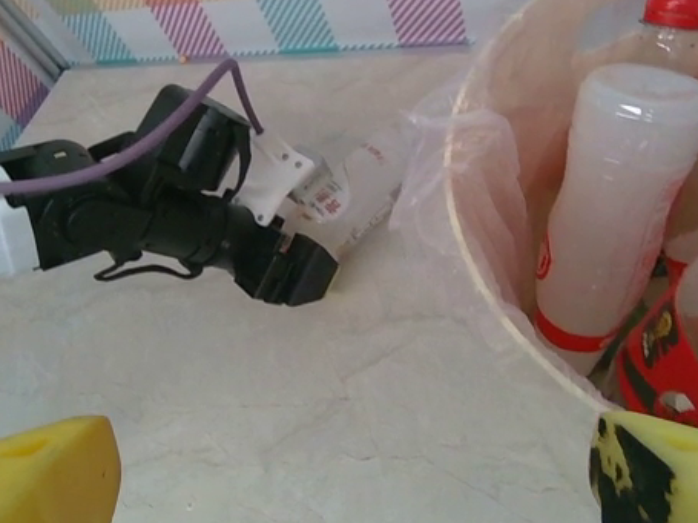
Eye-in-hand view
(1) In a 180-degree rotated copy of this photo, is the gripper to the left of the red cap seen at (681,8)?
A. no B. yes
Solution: A.
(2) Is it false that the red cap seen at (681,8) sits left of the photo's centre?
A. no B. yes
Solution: B.
